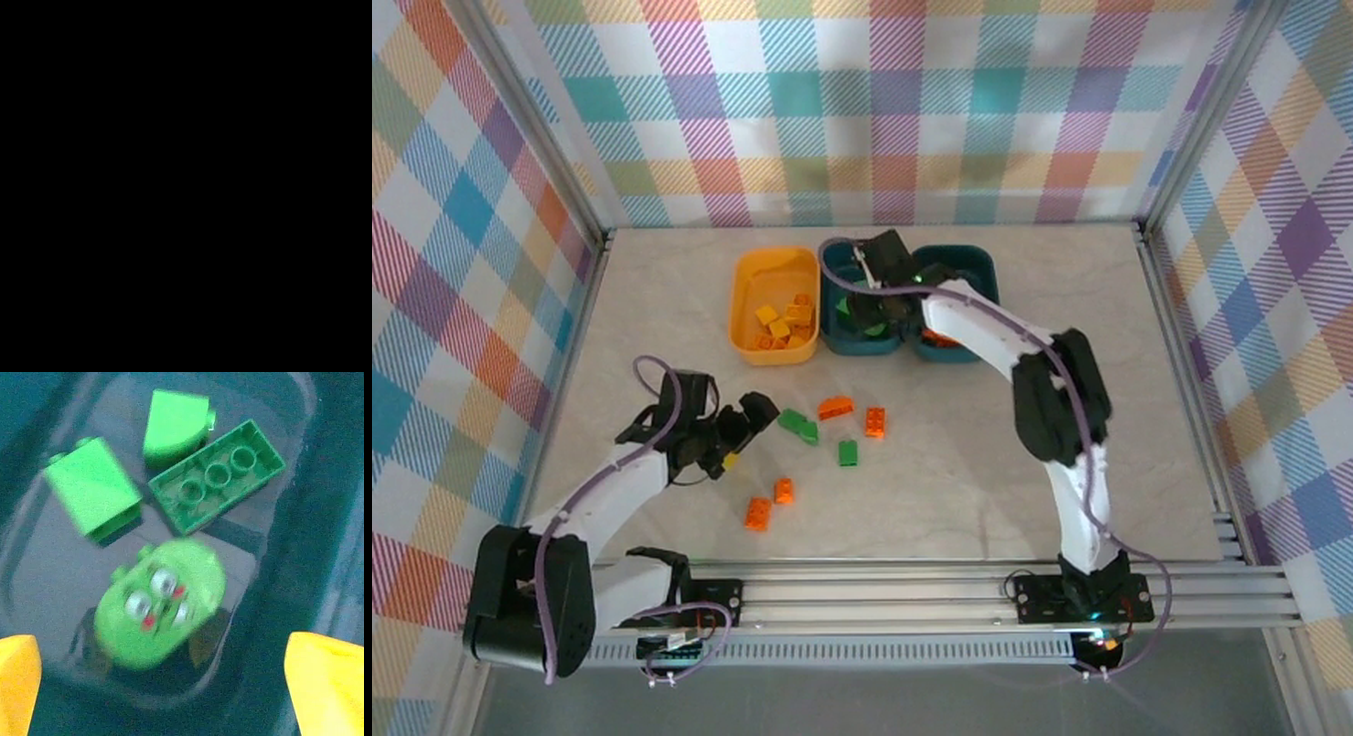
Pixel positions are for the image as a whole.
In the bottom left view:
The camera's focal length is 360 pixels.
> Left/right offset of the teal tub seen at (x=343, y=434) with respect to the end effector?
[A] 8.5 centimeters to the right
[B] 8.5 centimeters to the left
A
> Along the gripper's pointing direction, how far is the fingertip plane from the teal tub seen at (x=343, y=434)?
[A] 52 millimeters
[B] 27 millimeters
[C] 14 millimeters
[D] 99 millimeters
D
